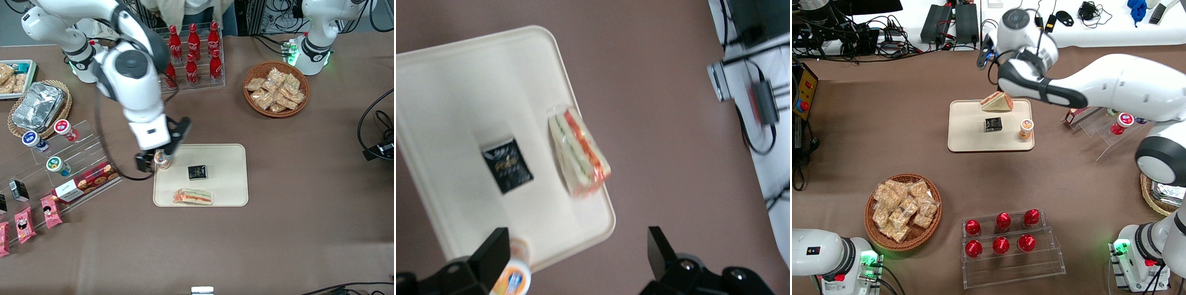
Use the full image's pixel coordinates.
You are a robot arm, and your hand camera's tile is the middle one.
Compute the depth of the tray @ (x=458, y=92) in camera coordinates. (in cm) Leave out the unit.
36.3
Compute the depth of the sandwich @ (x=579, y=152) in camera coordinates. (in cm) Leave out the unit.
37.8
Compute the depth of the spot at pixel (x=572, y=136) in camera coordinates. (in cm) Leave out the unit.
38.8
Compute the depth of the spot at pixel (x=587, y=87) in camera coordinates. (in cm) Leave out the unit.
41.6
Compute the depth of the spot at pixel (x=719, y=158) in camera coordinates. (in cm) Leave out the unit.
48.9
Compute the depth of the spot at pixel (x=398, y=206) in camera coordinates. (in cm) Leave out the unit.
34.5
